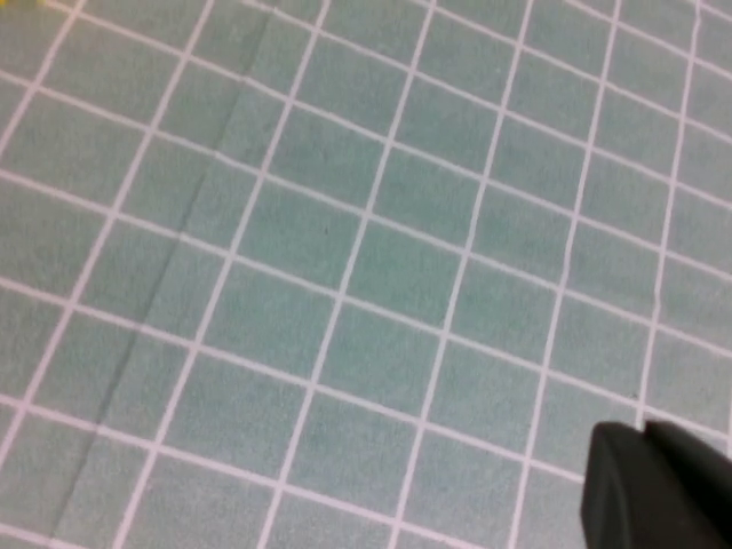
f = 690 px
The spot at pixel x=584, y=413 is 0 mm above the table.
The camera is 282 mm above the table.
